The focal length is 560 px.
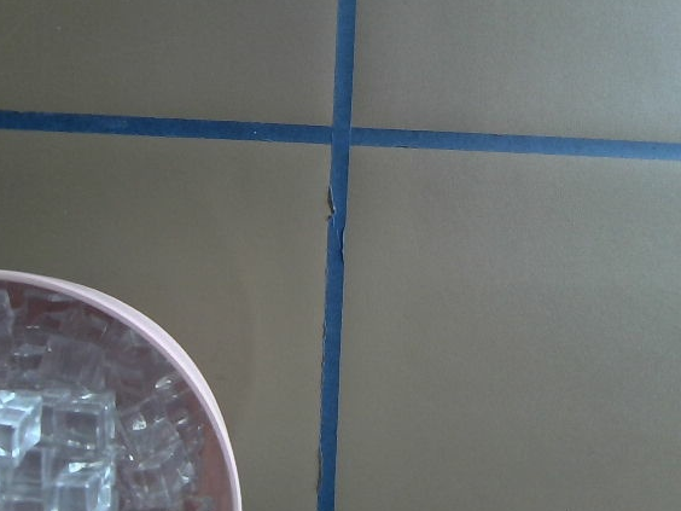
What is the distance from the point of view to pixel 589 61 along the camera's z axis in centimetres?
31.9

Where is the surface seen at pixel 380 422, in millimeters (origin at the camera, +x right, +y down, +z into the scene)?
(24, 98, 330)

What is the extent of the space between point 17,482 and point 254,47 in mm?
246

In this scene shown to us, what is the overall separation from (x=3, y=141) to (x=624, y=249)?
35.6cm

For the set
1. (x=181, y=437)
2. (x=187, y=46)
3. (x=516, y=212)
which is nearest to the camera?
(x=181, y=437)

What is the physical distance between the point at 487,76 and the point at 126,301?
239 mm

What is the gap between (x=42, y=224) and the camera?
303mm

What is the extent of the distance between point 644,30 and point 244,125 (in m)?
0.23

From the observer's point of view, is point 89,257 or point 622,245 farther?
point 622,245

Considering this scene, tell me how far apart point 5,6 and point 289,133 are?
162mm

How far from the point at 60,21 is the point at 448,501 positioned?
0.35 metres

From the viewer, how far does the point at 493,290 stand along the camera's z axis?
32.8 centimetres

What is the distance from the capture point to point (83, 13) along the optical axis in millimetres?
293

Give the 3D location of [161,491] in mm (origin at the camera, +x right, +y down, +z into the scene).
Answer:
(-86, 113, 269)

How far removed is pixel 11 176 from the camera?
298 millimetres

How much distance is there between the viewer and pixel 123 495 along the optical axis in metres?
0.27

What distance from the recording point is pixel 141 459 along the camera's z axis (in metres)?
0.26

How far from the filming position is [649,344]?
34.0 cm

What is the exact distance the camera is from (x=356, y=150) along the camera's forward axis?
313 millimetres

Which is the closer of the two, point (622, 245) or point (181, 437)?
point (181, 437)

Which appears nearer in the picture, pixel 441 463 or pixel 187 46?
pixel 187 46

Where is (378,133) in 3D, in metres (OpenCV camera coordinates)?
(0.021, -0.069, 0.313)

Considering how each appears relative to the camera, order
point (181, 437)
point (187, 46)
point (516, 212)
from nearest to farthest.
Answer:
point (181, 437), point (187, 46), point (516, 212)
